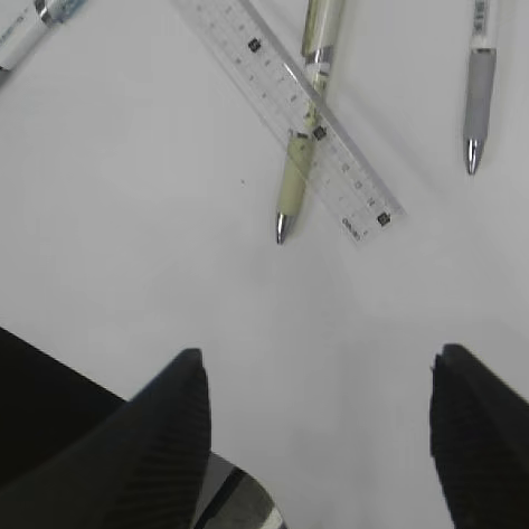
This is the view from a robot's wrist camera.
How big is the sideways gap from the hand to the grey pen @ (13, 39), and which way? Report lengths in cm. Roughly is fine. In the left-right direction, the grey pen @ (13, 39) is displaced from the claw by 14 centimetres left.
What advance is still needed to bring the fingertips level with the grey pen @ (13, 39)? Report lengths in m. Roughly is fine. Counting only the direction the gripper points, the grey pen @ (13, 39) is ahead of the jaw tips by 0.18 metres.
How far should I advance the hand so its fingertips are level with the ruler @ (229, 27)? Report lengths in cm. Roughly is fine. Measured along the approach axis, the fingertips are short of the ruler @ (229, 27) by 18 centimetres.
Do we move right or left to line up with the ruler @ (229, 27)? Compared with the jaws, the ruler @ (229, 27) is off to the left.
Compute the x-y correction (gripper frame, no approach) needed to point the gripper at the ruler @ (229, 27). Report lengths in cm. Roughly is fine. In the gripper's own frame, pointing the fingers straight at the ruler @ (229, 27) calls for a shift of 4 centimetres left and 6 centimetres up.
